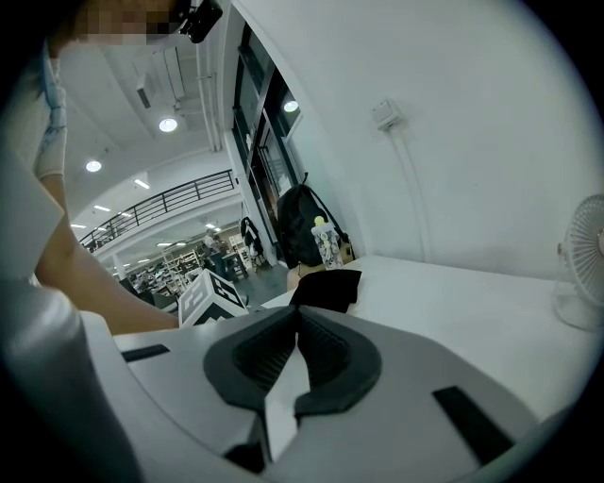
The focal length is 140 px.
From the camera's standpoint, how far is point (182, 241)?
3.926m

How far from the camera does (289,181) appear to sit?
1812 millimetres

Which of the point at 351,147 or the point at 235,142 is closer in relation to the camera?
the point at 351,147

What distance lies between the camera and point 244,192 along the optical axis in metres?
3.704

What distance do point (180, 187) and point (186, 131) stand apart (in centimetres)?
179.2

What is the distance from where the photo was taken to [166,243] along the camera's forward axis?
3721 millimetres

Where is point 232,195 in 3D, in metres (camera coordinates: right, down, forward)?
(-2.022, -1.252, 4.049)

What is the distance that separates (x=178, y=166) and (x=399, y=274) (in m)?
5.545

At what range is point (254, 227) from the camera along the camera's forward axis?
145.83 inches

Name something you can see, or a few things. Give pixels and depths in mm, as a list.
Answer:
- bag (325, 289): 423 mm

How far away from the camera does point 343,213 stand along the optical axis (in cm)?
69.0

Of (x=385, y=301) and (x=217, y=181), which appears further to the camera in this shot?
(x=217, y=181)

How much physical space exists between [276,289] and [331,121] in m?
2.399

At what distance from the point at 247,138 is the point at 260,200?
5.340ft

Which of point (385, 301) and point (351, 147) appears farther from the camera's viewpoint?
point (351, 147)

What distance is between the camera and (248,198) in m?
3.728

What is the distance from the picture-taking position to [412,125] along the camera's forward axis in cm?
28.9

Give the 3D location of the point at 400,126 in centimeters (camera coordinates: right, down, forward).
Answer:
(31.7, -34.3, 32.2)
